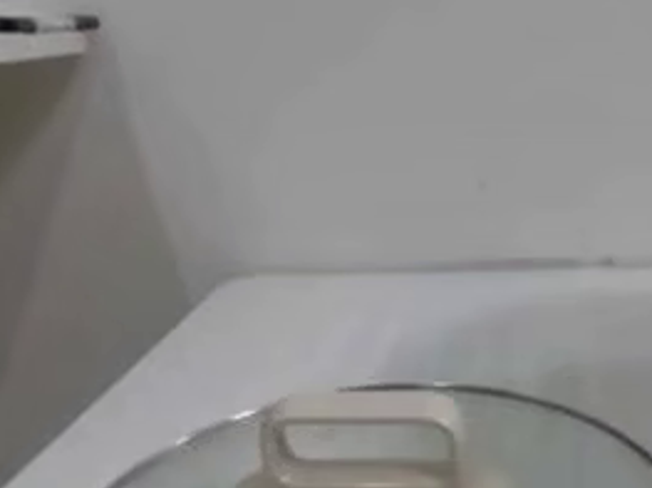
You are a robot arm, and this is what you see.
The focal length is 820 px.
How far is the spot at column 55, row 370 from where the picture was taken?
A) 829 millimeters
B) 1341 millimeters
A
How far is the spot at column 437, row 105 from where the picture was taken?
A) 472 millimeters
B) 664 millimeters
B
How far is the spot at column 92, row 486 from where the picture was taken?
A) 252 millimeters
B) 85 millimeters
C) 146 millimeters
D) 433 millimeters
D
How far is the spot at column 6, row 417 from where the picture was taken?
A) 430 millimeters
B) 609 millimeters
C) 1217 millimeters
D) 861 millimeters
D
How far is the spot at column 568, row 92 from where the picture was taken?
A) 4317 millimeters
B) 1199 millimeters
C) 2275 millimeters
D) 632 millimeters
D
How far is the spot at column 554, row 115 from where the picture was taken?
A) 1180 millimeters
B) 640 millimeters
B
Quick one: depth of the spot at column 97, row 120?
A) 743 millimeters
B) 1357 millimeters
A
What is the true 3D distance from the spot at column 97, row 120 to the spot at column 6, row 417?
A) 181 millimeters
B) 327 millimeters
B
